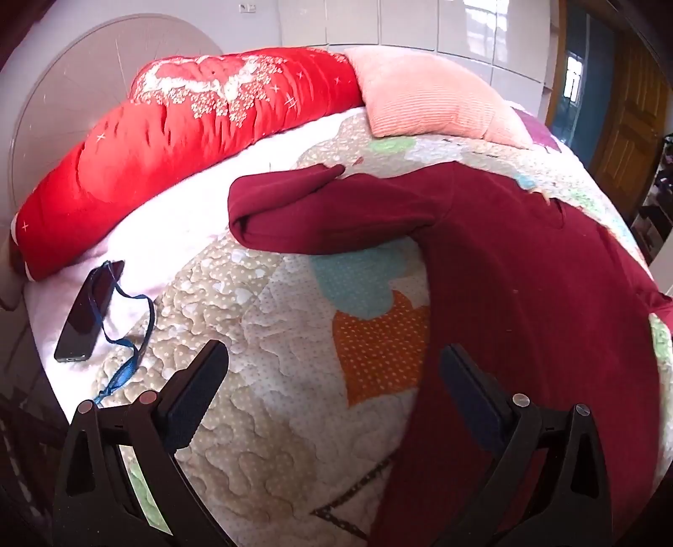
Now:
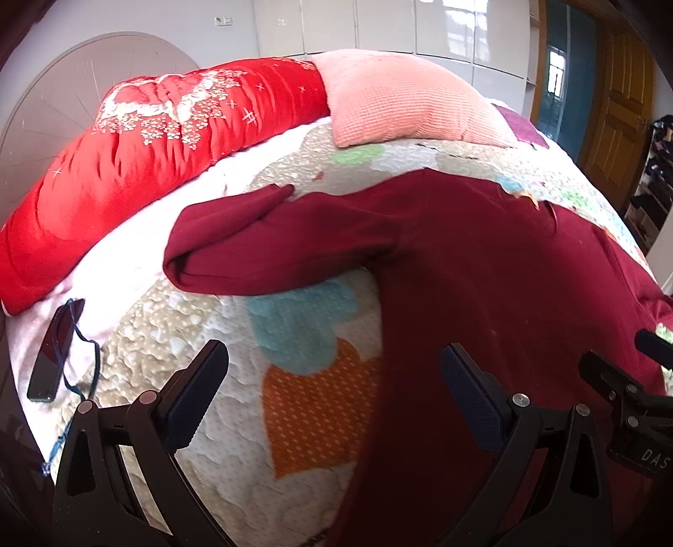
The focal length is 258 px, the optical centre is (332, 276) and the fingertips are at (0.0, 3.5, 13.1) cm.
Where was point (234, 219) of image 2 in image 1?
[291, 189]
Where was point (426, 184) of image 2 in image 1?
[455, 174]
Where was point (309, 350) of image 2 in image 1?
[369, 299]
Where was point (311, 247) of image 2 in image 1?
[362, 218]
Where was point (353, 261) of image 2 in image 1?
[399, 231]
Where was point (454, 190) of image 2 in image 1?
[478, 182]
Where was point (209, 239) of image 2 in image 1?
[269, 205]
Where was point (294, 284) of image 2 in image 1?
[349, 247]
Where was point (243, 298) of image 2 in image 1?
[306, 256]
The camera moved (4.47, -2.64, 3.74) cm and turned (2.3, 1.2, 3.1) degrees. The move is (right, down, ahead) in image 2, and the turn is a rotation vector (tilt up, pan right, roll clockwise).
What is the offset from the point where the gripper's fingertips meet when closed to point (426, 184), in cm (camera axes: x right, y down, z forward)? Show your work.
Same point in image 1: (455, 174)
Lens distortion: too large to triangulate
Depth ≈ 28.2 cm
Right of the camera ≈ 11.2 cm
Down from the camera ≈ -11.1 cm
Offset = (right, down, depth) − fingertips = (11.2, -11.1, 28.2) − (0.0, 3.5, 13.1) = (11.2, -14.6, 15.1) cm
Between the fingers? no
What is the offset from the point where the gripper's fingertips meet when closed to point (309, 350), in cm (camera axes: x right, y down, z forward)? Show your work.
Same point in image 1: (369, 299)
Lens distortion: small
Without the rotation = (369, 299) rotated by (-2.3, -1.2, -3.1) degrees = (365, 308)
Shift in x = 365 − 309 = 56 px
Pixels from centre = 365 − 332 = 33 px
Depth = (focal length × move right − pixels from centre × move ahead) ÷ shift = (258 × 4.47 − 33 × 3.74) ÷ 56 = (1153.26 − 123.42) ÷ 56 = 1029.84 ÷ 56 = 18.4 cm
Right of the camera = (x − centre x) × depth ÷ focal length = (309 − 332) × 18.4 ÷ 258 = -1.6 cm
Down from the camera = (y − centre y) × depth ÷ focal length = (350 − 276) × 18.4 ÷ 258 = 5.3 cm
Offset = (right, down, depth) − fingertips = (-1.6, 5.3, 18.4) − (0.0, 3.5, 13.1) = (-1.6, 1.8, 5.3) cm
Between the fingers? no
